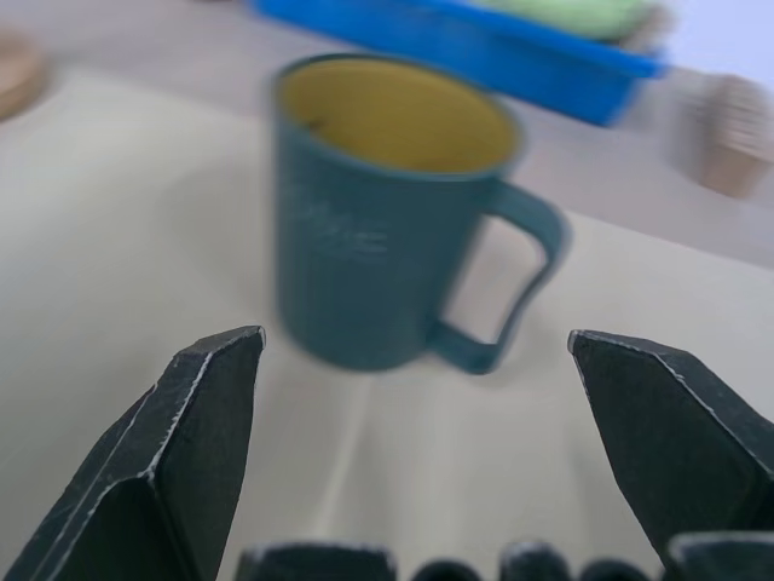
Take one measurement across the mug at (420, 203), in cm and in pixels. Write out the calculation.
Real size ≈ 10.4 cm
Endpoints: (419, 64), (423, 353)
Size in pixels = sqrt((423 - 419)^2 + (353 - 64)^2) = 289 px
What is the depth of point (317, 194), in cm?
12.9
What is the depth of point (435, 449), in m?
0.167
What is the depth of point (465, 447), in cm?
17.0
